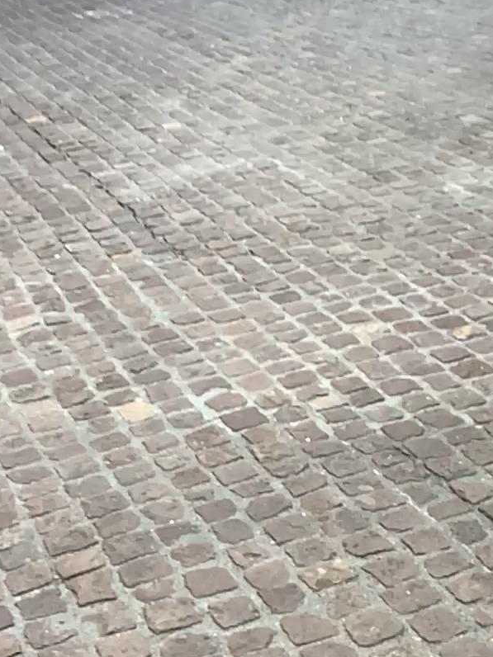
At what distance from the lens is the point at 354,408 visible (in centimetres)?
329

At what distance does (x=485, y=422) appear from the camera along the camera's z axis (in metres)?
3.16

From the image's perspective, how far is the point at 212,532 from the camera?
2.80 meters

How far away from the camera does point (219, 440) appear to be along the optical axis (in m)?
3.20

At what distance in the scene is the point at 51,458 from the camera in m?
3.22

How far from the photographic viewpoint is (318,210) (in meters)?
4.80

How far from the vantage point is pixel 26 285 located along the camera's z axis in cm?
439

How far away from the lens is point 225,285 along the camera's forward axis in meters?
4.20
